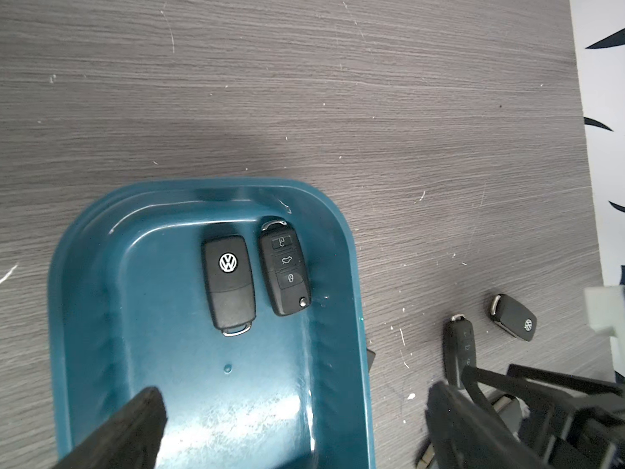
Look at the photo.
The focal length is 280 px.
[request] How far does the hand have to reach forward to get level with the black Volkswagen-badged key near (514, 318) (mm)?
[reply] Estimated 193mm.
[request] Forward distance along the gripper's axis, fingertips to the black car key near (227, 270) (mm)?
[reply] Something like 106mm.
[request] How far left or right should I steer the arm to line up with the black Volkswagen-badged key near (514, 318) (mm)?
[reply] 259mm to the right.
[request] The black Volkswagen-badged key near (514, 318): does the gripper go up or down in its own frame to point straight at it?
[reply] Shift down.
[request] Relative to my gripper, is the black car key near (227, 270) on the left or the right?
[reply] For the black car key near (227, 270), it's left.
